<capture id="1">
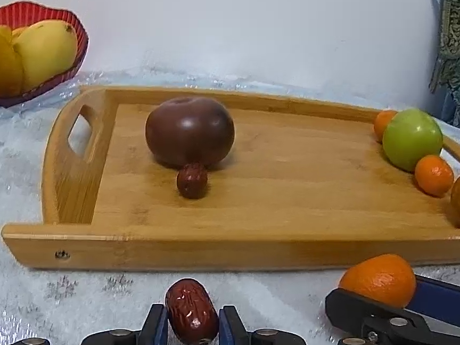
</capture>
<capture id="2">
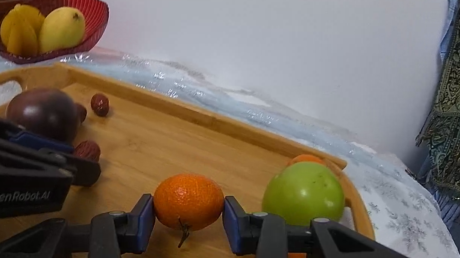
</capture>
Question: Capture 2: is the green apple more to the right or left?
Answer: right

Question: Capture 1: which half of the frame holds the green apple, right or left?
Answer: right

